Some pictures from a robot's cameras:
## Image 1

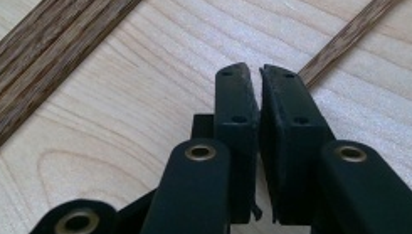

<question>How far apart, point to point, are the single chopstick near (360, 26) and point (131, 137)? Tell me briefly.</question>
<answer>Estimated: 8.9 centimeters.</answer>
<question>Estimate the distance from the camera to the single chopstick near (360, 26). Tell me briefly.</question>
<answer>Estimated at 12.6 centimeters.</answer>
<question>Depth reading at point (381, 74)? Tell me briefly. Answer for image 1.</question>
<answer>It's about 11.8 centimeters away.</answer>
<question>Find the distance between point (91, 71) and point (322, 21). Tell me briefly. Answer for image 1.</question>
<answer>About 8.7 centimeters apart.</answer>
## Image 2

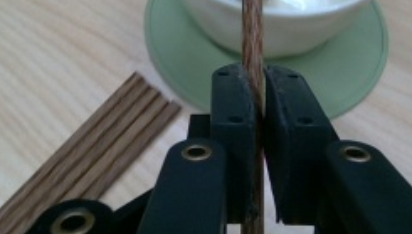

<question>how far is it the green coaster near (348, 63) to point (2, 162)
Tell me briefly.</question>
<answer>Around 20.3 centimeters.</answer>
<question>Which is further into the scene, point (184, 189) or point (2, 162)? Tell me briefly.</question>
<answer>Point (2, 162), by depth.</answer>
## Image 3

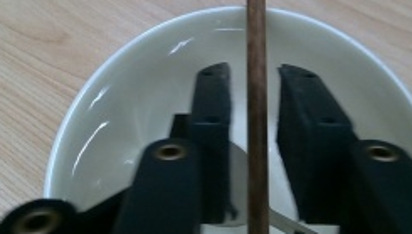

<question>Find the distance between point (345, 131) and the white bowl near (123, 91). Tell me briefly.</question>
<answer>roughly 8.5 centimeters</answer>
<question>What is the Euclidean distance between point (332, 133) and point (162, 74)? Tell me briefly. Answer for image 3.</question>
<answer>About 8.5 centimeters apart.</answer>
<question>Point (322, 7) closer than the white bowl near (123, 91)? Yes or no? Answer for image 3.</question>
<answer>no</answer>
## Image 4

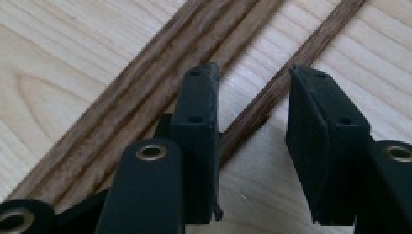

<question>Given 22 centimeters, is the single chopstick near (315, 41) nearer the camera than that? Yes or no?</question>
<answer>yes</answer>
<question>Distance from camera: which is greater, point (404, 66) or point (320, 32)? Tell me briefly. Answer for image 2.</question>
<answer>Probably point (404, 66).</answer>
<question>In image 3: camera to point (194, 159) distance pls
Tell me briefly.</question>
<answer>7.0 centimeters.</answer>
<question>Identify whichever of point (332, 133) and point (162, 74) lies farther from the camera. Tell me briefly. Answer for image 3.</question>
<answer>The farther one is point (162, 74).</answer>
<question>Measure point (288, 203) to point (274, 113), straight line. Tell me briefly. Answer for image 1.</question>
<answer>It comes to 2.0 centimeters.</answer>
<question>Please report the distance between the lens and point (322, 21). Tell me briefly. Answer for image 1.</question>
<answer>Point (322, 21) sits about 13.0 centimeters away.</answer>
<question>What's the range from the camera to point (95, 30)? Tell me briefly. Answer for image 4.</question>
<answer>13.0 centimeters.</answer>
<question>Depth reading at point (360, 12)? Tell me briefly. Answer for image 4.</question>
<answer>Roughly 13.0 centimeters from the viewpoint.</answer>
